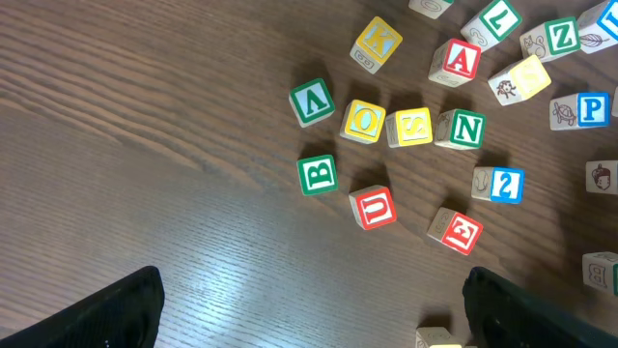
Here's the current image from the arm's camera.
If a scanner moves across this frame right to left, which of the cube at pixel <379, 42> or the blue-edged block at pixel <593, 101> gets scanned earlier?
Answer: The blue-edged block.
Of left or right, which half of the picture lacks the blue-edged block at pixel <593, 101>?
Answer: Left.
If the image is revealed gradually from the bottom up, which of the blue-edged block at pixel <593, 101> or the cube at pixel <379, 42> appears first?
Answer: The blue-edged block.
